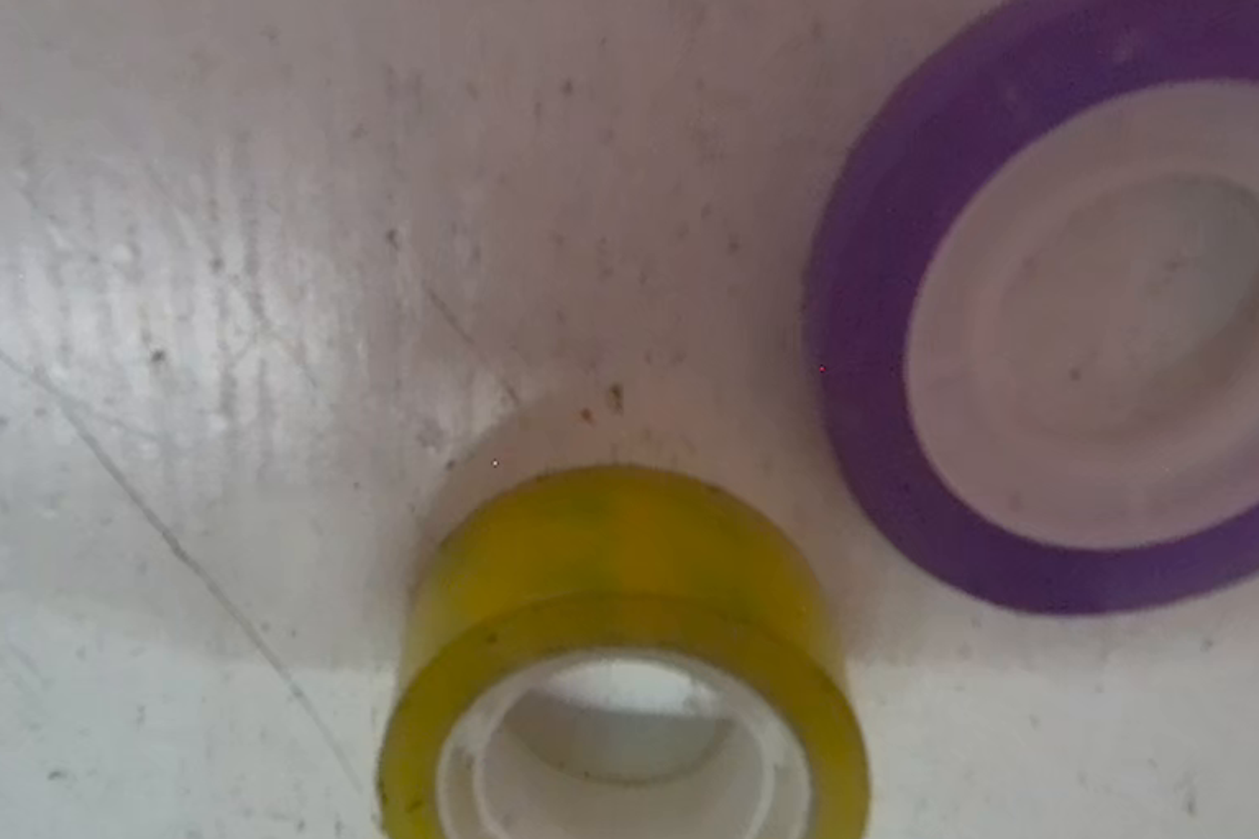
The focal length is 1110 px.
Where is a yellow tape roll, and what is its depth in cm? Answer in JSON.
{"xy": [621, 770], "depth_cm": 12.4}
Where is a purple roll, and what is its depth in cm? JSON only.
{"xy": [1158, 245], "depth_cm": 9.6}
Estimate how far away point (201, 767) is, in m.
0.125
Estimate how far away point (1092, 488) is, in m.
0.103
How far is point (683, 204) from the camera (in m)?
0.095
